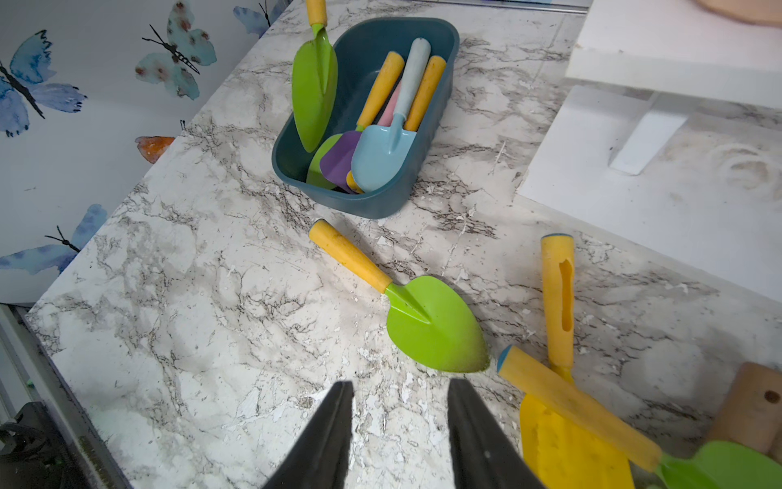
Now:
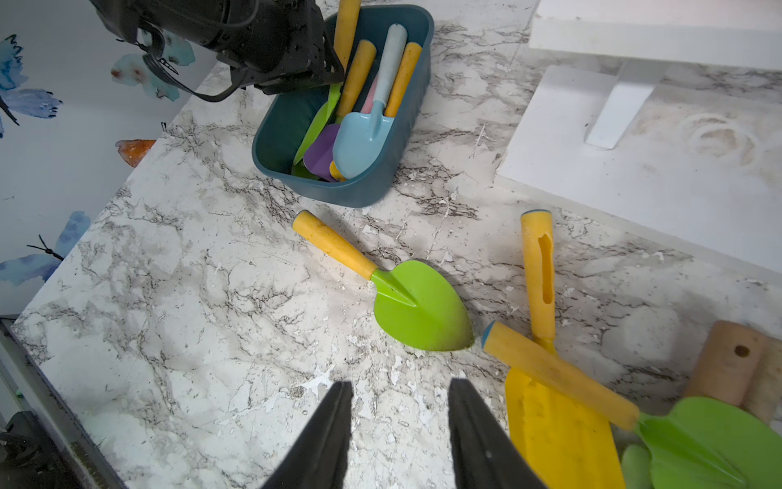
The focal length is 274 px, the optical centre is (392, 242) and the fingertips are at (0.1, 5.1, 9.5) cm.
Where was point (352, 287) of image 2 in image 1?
[365, 299]
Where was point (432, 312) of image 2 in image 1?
[446, 331]
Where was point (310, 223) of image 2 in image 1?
[327, 232]
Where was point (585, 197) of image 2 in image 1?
[607, 223]
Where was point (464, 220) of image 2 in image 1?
[481, 238]
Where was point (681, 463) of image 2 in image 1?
out of view
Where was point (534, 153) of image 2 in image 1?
[557, 175]
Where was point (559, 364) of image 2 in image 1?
[576, 395]
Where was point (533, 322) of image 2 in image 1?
[551, 349]
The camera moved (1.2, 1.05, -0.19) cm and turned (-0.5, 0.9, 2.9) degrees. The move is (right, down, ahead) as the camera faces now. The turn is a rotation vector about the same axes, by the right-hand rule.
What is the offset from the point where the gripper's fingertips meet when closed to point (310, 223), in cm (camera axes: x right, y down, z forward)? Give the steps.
Match in image 1: (327, 232)
Lens distortion: small, but non-square pixels can throw off triangulation
Estimated depth ≈ 28.6 cm
Right of the camera = (x - centre x) * depth / focal length = (310 - 392) * 28.6 / 274 = -8.6 cm
Down from the camera = (y - centre y) * depth / focal length = (223 - 242) * 28.6 / 274 = -2.0 cm
From the fingertips = (right, down, depth) - fingertips = (-8.6, -2.0, 28.6) - (0.1, 5.1, 9.5) = (-8.7, -7.1, 19.1) cm
Is that point where the fingertips would close? no
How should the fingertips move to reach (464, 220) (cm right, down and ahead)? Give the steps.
Match in image 1: (481, 238)
Lens distortion: small
Without the rotation = (481, 238) rotated by (0.5, -0.9, -2.9) degrees = (476, 231)
Disparity in x = 476 - 464 = 12 px
Pixels from centre = 476 - 392 = 84 px
Depth = (focal length * move right - pixels from centre * move ahead) / disparity = (274 * 1.2 - 84 * (-0.19)) / 12 = (328.8 - (-15.96)) / 12 = 344.76 / 12 = 28.7 cm
Right of the camera = (x - centre x) * depth / focal length = (464 - 392) * 28.7 / 274 = 7.5 cm
Down from the camera = (y - centre y) * depth / focal length = (220 - 242) * 28.7 / 274 = -2.3 cm
From the fingertips = (right, down, depth) - fingertips = (7.5, -2.3, 28.7) - (0.1, 5.1, 9.5) = (7.4, -7.4, 19.2) cm
Is that point where the fingertips would close? no
